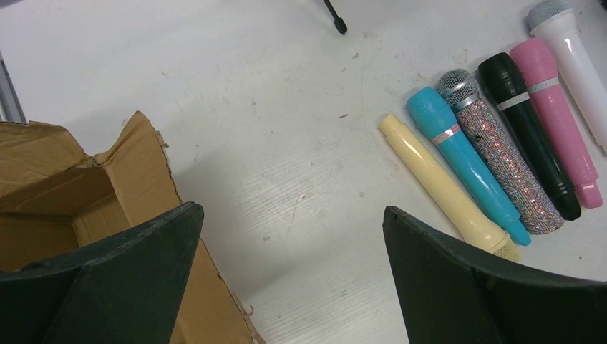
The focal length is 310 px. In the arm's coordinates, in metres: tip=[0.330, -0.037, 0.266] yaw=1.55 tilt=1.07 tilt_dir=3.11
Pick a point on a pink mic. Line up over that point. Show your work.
Pink mic: at (532, 56)
Where the gripper would land: (293, 224)
Offset right in the picture ~ 0.313 m
Offset up in the picture ~ 0.222 m
Picture right, in the arm's axes = (cos(yaw), sin(yaw)) = (cos(1.55), sin(1.55)) = (0.021, 1.000)
Picture up, in the arm's axes = (-sin(yaw), cos(yaw)) = (-1.000, 0.021)
Move = offset right * picture right + offset up * picture up = 0.313 * (0.021, 1.000) + 0.222 * (-1.000, 0.021) = (-0.215, 0.318) m
Goal = tip + move = (0.330, -0.037) + (-0.215, 0.318) = (0.115, 0.281) m
Distance to move = sqrt((-0.215)**2 + 0.318**2) = 0.384 m
Already lined up (within 0.02 m)? 0.384 >= 0.02, so no
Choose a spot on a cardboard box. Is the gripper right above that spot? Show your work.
Cardboard box: at (76, 197)
Where the gripper would land: (293, 224)
Offset right in the picture ~ -0.244 m
Offset up in the picture ~ 0.025 m
Picture right, in the arm's axes = (cos(yaw), sin(yaw)) = (cos(1.55), sin(1.55)) = (0.021, 1.000)
Picture up, in the arm's axes = (-sin(yaw), cos(yaw)) = (-1.000, 0.021)
Move = offset right * picture right + offset up * picture up = -0.244 * (0.021, 1.000) + 0.025 * (-1.000, 0.021) = (-0.030, -0.243) m
Goal = tip + move = (0.330, -0.037) + (-0.030, -0.243) = (0.300, -0.280) m
Distance to move = sqrt((-0.030)**2 + (-0.243)**2) = 0.245 m
Lined up (within 0.02 m)? 0.245 >= 0.02, so no
